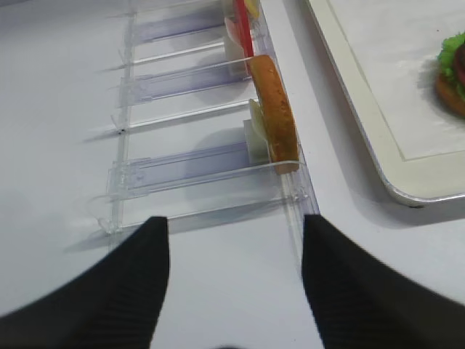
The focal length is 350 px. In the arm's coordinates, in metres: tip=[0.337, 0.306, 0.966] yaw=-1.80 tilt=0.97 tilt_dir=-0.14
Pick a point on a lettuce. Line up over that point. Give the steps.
Lettuce: pixel (451, 43)
Where the gripper would land: (264, 322)
Gap right in the image ≈ 0.197 m
Gap up in the image ≈ 0.239 m
Image right, in the arm's axes = (cos(yaw), sin(yaw)) = (cos(-1.80), sin(-1.80)) = (-0.227, -0.974)
Image up, in the arm's axes = (-sin(yaw), cos(yaw)) = (0.974, -0.227)
Move = gap right × image right + gap up × image up = 0.197 × (-0.227, -0.974) + 0.239 × (0.974, -0.227) = (0.188, -0.246) m
Goal = tip + move = (0.337, 0.306) + (0.188, -0.246) = (0.525, 0.060) m
Distance to move = √(0.188² + (-0.246)²) = 0.310 m
Lined up before moving (within 0.02 m)? 0.310 ≥ 0.02, so no
